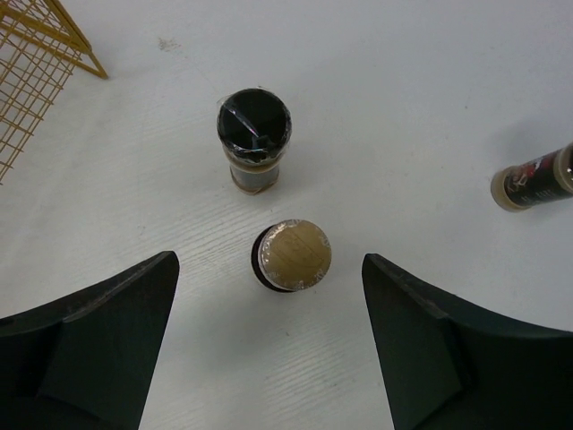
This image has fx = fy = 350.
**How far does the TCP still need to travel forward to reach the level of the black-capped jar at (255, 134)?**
around 7.2 cm

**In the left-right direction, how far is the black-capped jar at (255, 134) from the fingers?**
0.9 cm left

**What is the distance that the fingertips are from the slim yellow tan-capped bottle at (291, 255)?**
around 2.1 cm

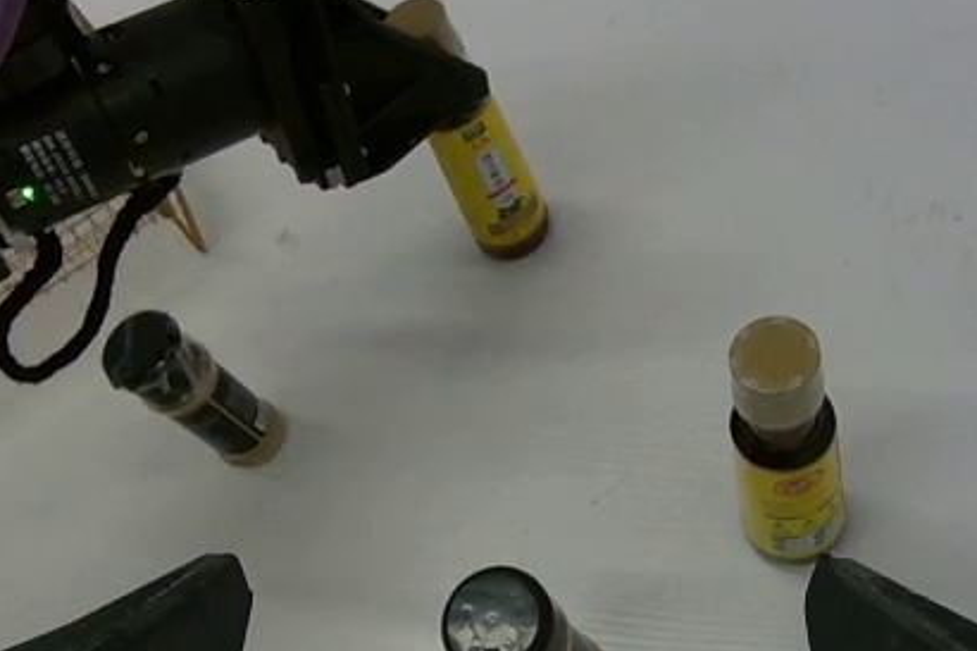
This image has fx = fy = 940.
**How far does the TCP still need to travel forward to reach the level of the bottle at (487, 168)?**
around 32.5 cm

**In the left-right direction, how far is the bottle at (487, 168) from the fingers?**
1.9 cm left

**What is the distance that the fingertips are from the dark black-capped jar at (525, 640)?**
around 17.8 cm

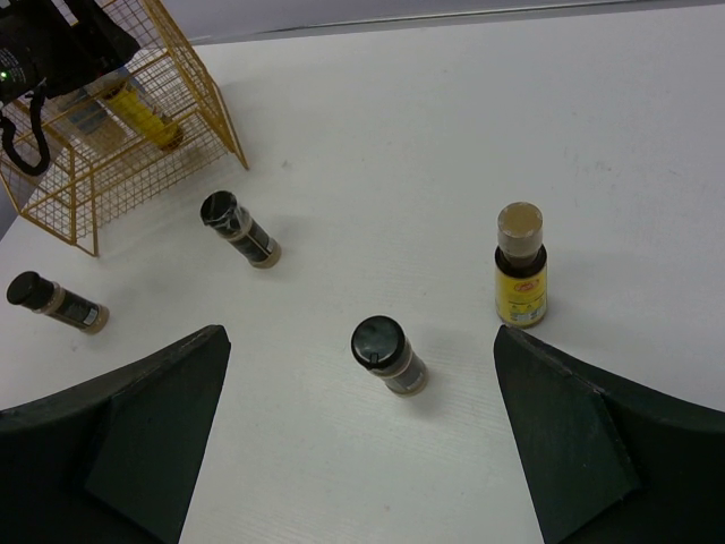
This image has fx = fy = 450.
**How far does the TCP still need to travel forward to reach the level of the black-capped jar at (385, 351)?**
around 8.5 cm

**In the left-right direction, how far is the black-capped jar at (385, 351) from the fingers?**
1.9 cm right

